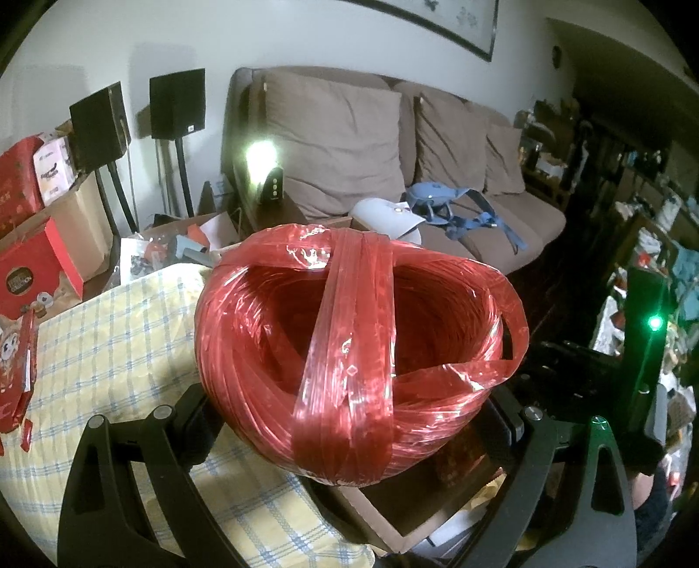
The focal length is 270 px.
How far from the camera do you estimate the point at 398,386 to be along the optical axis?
0.244ft

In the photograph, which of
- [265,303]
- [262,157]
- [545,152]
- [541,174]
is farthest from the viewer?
[545,152]

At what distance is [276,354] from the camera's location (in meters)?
0.103

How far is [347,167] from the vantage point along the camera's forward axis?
2.778ft

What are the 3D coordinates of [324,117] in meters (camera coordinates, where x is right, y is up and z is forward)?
(-0.076, 0.539, 0.772)

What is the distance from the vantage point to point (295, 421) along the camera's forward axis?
6.2 centimetres

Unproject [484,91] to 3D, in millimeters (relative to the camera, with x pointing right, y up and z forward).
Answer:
(1015, 1405, 1439)

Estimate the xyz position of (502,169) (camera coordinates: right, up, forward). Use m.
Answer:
(0.970, 0.698, 1.378)

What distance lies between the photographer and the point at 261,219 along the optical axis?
52.2cm

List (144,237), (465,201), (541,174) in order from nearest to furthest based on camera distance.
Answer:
1. (144,237)
2. (465,201)
3. (541,174)

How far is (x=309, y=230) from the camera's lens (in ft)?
0.328

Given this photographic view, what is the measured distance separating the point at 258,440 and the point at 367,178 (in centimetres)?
93.2

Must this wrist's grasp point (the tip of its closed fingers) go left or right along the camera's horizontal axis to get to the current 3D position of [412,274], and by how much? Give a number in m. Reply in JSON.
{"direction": "right", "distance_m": 0.026}

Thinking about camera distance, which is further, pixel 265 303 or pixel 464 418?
pixel 265 303

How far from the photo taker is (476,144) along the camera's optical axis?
1.208 meters

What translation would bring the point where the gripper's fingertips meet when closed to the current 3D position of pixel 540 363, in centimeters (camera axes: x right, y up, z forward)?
(13.7, -2.4, 1.8)

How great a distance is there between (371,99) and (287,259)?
1034 mm

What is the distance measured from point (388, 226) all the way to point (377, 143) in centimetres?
40.4

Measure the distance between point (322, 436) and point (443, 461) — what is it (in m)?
0.255

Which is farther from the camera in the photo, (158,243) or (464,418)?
(158,243)

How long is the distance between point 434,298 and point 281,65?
1.168 metres

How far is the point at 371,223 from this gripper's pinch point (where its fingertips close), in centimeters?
64.8

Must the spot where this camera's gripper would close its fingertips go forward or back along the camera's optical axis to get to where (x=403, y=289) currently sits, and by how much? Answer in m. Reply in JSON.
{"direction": "back", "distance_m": 0.019}

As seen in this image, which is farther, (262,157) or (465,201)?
(465,201)

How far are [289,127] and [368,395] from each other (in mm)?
869

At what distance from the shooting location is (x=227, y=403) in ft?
0.222

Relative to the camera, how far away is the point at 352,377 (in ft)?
0.212
